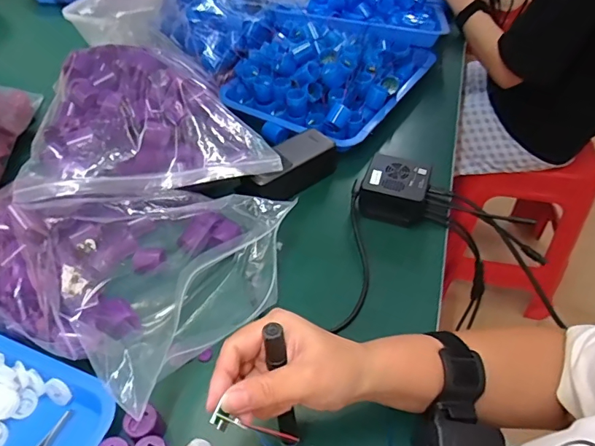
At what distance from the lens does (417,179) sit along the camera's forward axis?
56.9 cm

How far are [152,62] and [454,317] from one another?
113.6cm

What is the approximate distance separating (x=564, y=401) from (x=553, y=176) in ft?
2.835

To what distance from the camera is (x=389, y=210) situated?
0.580 m

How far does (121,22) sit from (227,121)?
426 mm

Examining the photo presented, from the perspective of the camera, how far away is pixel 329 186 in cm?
64.0

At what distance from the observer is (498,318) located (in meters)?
1.371

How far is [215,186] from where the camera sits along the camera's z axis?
0.555 metres

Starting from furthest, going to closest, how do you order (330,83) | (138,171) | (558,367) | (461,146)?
(461,146)
(330,83)
(138,171)
(558,367)

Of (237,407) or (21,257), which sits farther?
(21,257)

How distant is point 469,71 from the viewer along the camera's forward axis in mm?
1213

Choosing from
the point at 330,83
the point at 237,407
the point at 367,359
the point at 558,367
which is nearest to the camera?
the point at 237,407

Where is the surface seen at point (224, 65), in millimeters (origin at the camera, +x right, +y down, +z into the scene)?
(-123, -267, 774)

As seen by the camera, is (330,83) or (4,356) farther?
(330,83)

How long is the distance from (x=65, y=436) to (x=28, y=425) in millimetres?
40

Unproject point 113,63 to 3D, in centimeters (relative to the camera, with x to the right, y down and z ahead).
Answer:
(-23.8, -20.6, 58.9)

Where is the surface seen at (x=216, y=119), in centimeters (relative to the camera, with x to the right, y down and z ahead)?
(-9.9, -12.6, 55.8)

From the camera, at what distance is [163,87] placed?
1.863 feet

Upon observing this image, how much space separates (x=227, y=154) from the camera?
55.2 centimetres

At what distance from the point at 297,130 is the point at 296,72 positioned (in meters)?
0.115

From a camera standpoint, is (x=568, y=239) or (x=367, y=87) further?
(x=568, y=239)

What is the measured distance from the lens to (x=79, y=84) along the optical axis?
56.7 cm

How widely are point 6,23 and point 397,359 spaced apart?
129.9 centimetres
